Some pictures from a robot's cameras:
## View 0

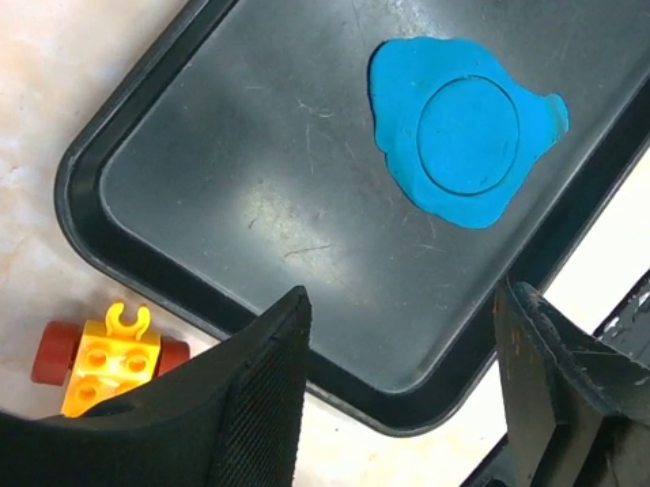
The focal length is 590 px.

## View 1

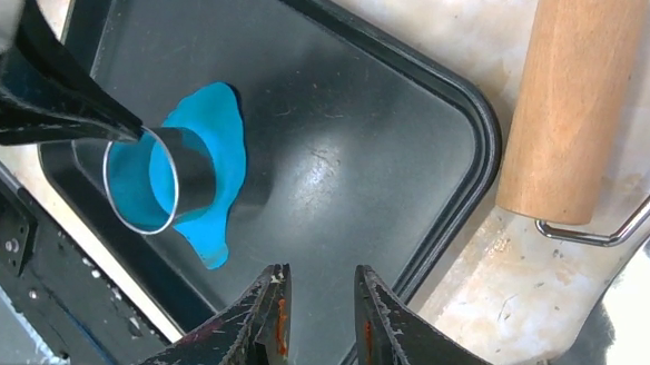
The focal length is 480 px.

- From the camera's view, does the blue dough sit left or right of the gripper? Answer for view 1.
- Left.
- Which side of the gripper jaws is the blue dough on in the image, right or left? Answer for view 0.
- Right.
